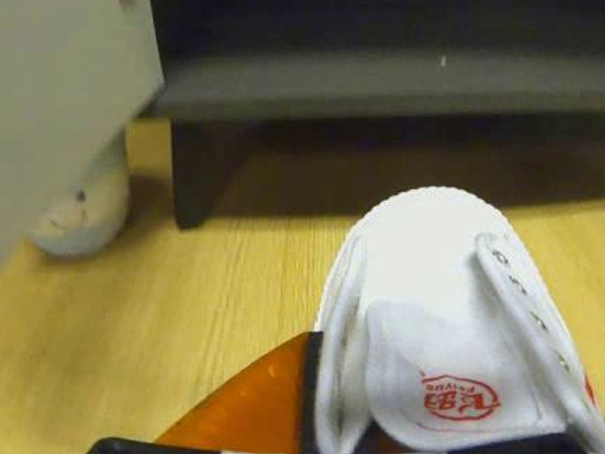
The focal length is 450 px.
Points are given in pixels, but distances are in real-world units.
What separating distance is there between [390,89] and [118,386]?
0.256 metres

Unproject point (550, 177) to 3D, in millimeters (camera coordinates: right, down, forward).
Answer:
(217, -40, 347)

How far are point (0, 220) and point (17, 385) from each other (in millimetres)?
168

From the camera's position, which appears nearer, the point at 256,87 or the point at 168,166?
the point at 256,87

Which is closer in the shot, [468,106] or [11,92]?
[11,92]

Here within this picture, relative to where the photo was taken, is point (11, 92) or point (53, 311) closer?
point (11, 92)

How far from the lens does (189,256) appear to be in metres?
0.316

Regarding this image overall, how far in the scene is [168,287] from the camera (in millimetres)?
294

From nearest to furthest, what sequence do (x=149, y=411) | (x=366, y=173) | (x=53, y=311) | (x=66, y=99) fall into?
(x=66, y=99) → (x=149, y=411) → (x=53, y=311) → (x=366, y=173)

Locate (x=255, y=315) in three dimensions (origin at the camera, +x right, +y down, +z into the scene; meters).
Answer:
(-0.030, 0.064, 0.275)

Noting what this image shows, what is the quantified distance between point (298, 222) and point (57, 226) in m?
0.177

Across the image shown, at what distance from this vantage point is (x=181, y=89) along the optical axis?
25.8cm

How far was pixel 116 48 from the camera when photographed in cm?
19.7

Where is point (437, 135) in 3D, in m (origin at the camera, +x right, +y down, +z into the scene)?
(0.132, -0.098, 0.413)

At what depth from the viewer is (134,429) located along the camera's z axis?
21.3cm

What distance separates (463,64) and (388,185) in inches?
5.12

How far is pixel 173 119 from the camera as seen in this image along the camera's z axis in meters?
0.257

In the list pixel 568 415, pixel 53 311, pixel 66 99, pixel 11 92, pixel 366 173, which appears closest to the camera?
pixel 568 415

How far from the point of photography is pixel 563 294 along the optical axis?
25.7cm

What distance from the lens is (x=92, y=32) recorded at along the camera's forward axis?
17.4 cm

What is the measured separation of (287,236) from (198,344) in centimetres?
11.4

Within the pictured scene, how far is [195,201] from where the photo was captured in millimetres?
335

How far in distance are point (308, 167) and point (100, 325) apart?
0.227m
